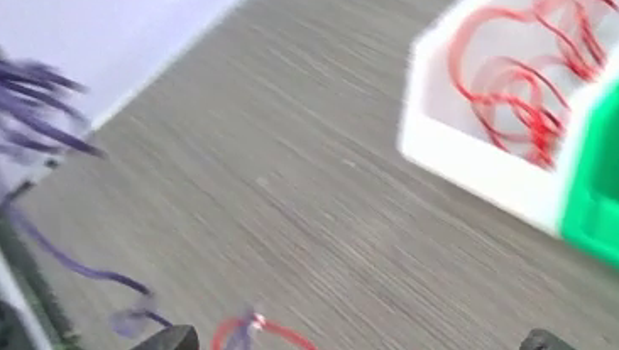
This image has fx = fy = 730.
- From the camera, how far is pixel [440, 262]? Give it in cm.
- Approx. 41.0 centimeters.
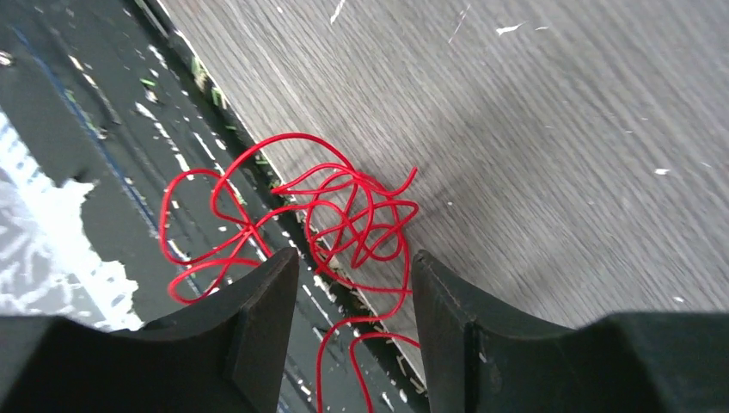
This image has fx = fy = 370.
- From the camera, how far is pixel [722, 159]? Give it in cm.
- Approx. 13.2 centimeters.
